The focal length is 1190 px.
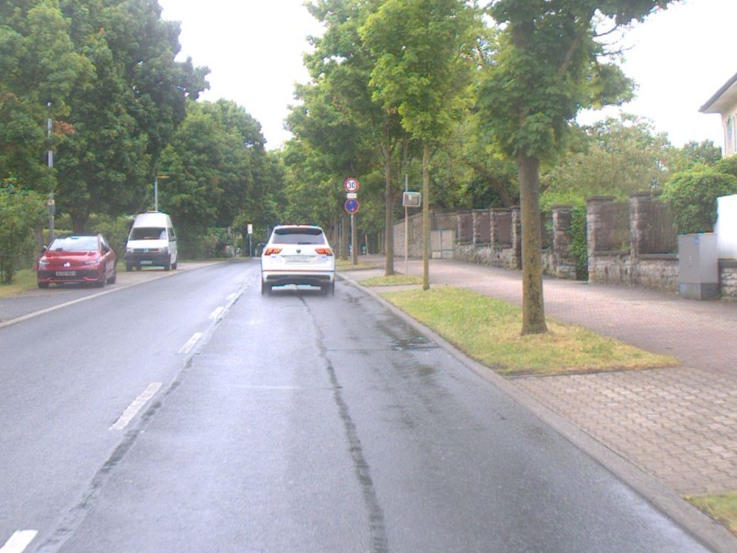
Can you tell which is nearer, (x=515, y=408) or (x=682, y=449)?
(x=682, y=449)

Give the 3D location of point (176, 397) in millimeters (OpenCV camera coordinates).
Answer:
(-1686, 1011, 10443)

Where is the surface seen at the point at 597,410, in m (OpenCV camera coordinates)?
(1.81, 1.01, 9.54)

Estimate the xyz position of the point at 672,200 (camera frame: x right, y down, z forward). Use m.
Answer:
(5.72, -1.37, 22.51)

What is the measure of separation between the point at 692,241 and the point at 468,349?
8.39 m

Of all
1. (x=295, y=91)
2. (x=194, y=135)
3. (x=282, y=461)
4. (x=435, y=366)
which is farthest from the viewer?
(x=194, y=135)

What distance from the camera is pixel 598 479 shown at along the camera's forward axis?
7174 mm

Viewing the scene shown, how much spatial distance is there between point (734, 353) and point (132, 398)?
20.5 ft

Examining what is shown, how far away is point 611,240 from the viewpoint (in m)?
29.1

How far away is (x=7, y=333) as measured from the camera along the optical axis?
1681cm

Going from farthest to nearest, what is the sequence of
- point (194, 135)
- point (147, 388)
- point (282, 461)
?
point (194, 135) → point (147, 388) → point (282, 461)

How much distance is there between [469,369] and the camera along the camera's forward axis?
12702 millimetres

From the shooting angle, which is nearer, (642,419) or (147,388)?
(642,419)

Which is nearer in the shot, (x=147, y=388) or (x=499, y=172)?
(x=147, y=388)

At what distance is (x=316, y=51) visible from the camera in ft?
118

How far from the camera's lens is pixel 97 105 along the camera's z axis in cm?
4603

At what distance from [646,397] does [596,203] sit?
64.5ft

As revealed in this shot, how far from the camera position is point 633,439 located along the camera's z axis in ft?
26.8

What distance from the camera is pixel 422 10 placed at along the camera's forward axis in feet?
86.0

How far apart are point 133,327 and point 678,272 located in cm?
1103

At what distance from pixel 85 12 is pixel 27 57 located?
38.7ft

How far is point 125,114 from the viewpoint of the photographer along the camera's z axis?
147 feet

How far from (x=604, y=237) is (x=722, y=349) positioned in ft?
54.7
